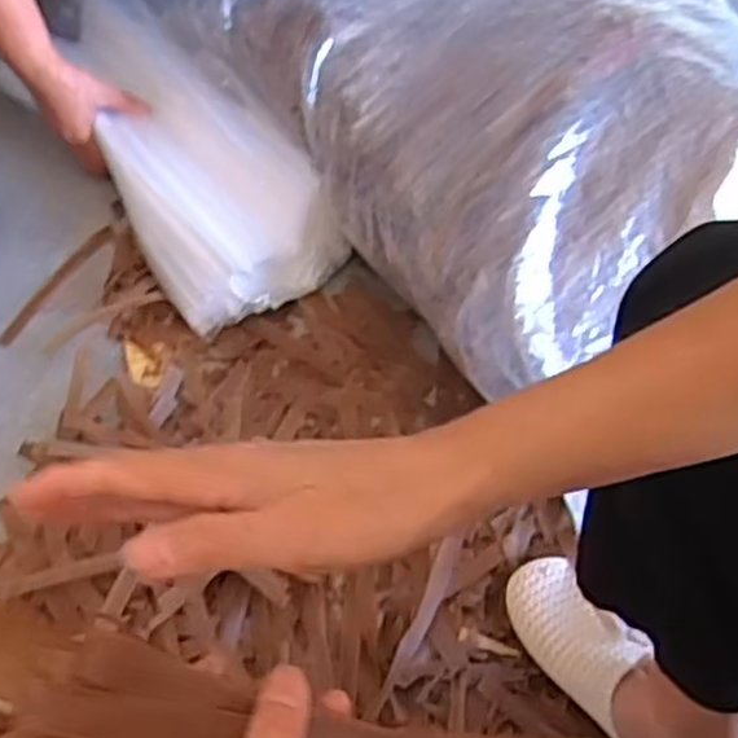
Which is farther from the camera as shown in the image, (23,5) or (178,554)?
(23,5)

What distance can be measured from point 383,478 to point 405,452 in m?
0.01

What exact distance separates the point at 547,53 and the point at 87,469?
25.72 inches

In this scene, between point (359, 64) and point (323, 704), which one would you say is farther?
point (359, 64)

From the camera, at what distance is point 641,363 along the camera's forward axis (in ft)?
1.17

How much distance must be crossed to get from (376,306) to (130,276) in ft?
0.84

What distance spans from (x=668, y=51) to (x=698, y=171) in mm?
119

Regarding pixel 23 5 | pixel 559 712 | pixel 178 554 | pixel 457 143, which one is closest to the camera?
pixel 178 554

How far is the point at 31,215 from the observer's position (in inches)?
41.20

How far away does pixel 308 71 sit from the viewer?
88.8 cm

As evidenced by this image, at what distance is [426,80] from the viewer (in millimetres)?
868

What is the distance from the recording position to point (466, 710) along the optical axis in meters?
0.73

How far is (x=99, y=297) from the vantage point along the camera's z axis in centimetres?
95.0

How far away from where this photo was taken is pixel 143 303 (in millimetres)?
936

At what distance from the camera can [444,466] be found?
0.33 metres

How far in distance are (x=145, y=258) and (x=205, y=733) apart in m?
0.72

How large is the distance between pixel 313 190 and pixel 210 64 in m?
0.19

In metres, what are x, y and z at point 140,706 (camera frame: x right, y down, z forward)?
(-0.078, 0.116, 0.314)

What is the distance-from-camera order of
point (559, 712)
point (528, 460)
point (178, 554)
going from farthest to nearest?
point (559, 712)
point (528, 460)
point (178, 554)

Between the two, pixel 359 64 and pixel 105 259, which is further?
pixel 105 259

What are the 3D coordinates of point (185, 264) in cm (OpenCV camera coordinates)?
(-18.1, -10.1, 92.6)

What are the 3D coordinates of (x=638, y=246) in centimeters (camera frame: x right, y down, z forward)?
(22.2, -9.9, 78.0)

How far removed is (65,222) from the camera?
1.06 meters
